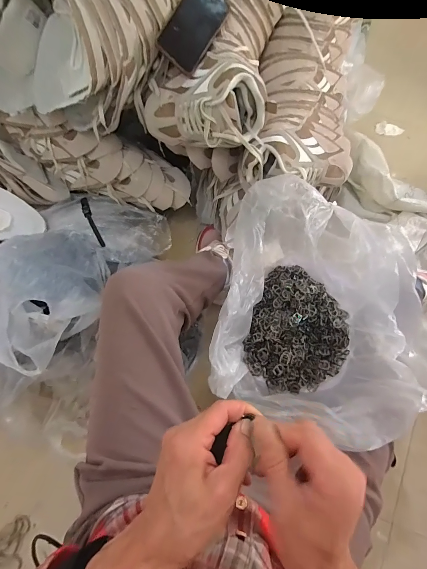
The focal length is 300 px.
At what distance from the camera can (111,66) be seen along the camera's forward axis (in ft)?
1.814

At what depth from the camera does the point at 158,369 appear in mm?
420

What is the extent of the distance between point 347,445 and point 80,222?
0.744m

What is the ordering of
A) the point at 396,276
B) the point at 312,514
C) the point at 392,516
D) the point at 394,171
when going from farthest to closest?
1. the point at 394,171
2. the point at 392,516
3. the point at 396,276
4. the point at 312,514

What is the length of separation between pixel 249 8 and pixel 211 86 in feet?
0.715

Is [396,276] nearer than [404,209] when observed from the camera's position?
Yes

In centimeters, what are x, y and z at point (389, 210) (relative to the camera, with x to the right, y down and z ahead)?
(50.5, -21.1, 84.2)

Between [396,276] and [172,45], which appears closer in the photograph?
[396,276]

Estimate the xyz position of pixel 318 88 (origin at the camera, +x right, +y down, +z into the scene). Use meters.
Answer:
(0.224, -0.415, 0.642)

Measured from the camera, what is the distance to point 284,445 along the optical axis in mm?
201

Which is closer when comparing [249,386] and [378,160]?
[249,386]

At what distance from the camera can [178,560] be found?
19.1cm

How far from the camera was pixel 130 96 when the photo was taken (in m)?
0.635

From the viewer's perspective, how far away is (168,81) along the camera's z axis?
0.610 meters

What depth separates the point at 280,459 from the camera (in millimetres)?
197

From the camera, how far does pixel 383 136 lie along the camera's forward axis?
1054 mm

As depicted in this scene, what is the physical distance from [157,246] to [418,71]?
1126 millimetres

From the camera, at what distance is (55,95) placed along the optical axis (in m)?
0.658

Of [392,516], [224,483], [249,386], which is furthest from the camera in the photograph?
[392,516]

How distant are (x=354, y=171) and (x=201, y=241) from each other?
478mm

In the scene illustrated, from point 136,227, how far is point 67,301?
0.286 m

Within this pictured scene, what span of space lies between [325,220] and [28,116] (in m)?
0.694

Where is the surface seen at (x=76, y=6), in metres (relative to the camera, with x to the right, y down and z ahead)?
(-0.223, -0.457, 0.527)
